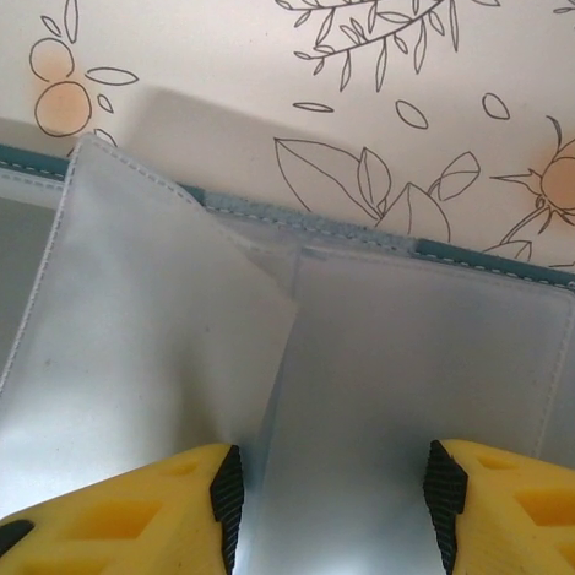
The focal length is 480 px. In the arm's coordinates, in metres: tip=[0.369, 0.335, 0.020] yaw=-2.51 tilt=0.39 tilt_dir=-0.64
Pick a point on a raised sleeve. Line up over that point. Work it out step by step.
Raised sleeve: pixel (133, 305)
Spot straight below the gripper: (338, 462)
Error right in the picture ≈ -0.036 m
Error up in the picture ≈ 0.032 m
Picture right, in the arm's axes = (cos(yaw), sin(yaw)) = (cos(-2.51), sin(-2.51)) = (-0.807, -0.590)
Picture up, in the arm's axes = (-sin(yaw), cos(yaw)) = (0.590, -0.807)
Move = error right × picture right + error up × picture up = -0.036 × (-0.807, -0.590) + 0.032 × (0.590, -0.807) = (0.048, -0.005) m
New position = tip + move = (0.369, 0.335) + (0.048, -0.005) = (0.417, 0.330) m
Distance to move = √(0.048² + (-0.005)²) = 0.048 m
Lined up already (within 0.02 m)? 0.048 ≥ 0.02, so no
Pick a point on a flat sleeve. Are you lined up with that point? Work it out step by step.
Flat sleeve: pixel (427, 378)
Spot straight below the gripper: (338, 462)
Error right in the picture ≈ 0.017 m
Error up in the picture ≈ 0.017 m
Picture right, in the arm's axes = (cos(yaw), sin(yaw)) = (cos(-2.51), sin(-2.51)) = (-0.807, -0.590)
Picture up, in the arm's axes = (-sin(yaw), cos(yaw)) = (0.590, -0.807)
Move = error right × picture right + error up × picture up = 0.017 × (-0.807, -0.590) + 0.017 × (0.590, -0.807) = (-0.004, -0.024) m
New position = tip + move = (0.369, 0.335) + (-0.004, -0.024) = (0.365, 0.311) m
Distance to move = √((-0.004)² + (-0.024)²) = 0.024 m
Lined up (within 0.02 m)? 0.024 ≥ 0.02, so no
